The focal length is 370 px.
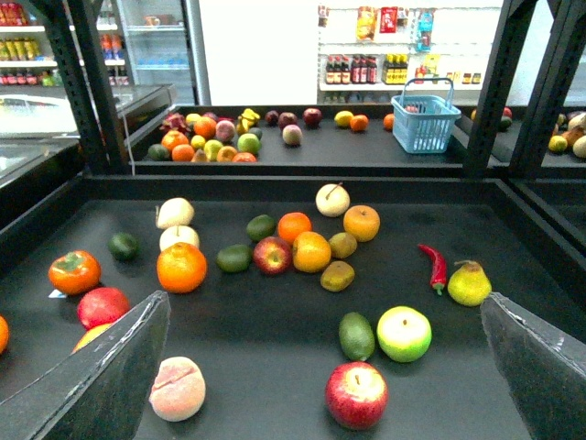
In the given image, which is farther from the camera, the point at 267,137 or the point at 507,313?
the point at 267,137

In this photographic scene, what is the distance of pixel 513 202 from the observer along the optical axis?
927 mm

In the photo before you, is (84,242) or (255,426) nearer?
(255,426)

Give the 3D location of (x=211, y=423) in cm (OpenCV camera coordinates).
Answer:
(-11.2, 27.2, 49.5)

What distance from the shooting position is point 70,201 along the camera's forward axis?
3.190 ft

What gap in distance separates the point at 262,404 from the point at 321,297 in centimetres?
24.5

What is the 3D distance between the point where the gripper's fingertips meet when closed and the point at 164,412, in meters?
0.461

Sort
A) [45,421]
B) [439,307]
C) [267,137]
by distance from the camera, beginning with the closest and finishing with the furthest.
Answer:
[45,421], [439,307], [267,137]

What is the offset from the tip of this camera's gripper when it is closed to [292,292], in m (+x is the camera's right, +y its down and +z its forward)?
(-0.009, 0.112, 0.620)

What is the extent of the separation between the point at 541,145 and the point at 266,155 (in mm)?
950

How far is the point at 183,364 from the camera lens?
49.8cm

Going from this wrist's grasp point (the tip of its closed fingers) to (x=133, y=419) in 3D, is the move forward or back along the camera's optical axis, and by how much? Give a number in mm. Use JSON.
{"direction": "back", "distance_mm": 19}

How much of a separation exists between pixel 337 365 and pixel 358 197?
1.924 feet

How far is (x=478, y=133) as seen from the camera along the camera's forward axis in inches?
39.65

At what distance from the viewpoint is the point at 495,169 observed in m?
1.100

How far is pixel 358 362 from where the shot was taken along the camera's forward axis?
0.513 metres

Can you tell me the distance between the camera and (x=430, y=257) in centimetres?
81.3

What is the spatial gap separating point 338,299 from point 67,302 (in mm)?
522

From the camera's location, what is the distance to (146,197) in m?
1.054

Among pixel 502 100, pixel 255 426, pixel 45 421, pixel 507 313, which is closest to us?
pixel 45 421

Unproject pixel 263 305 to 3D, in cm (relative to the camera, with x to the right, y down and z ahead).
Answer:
(-5.7, 15.4, 69.1)

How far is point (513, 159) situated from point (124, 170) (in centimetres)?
116.0

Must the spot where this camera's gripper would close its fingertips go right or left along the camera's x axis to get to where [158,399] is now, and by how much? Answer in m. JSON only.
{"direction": "left", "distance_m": 0.181}

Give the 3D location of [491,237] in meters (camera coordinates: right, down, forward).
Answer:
(0.487, 0.033, 0.892)

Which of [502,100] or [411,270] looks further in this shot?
[502,100]

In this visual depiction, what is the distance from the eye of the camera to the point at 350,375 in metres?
0.483

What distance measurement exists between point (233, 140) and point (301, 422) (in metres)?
1.302
